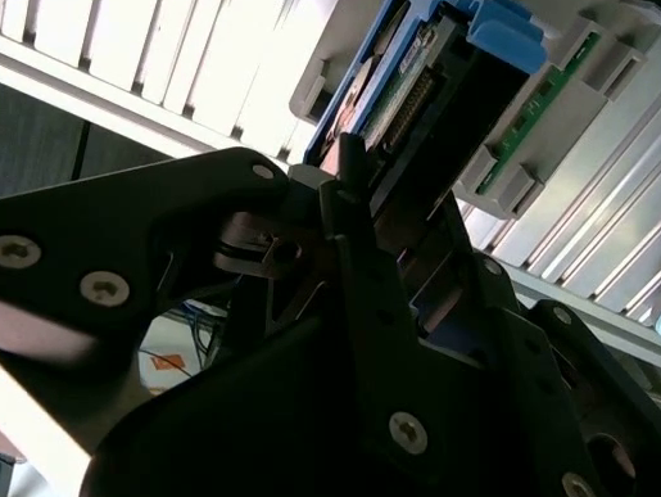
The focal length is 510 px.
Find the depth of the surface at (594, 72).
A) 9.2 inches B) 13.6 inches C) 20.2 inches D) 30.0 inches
B) 13.6 inches
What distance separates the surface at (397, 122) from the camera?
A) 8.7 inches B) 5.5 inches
B) 5.5 inches
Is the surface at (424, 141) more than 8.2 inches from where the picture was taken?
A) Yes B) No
B) No
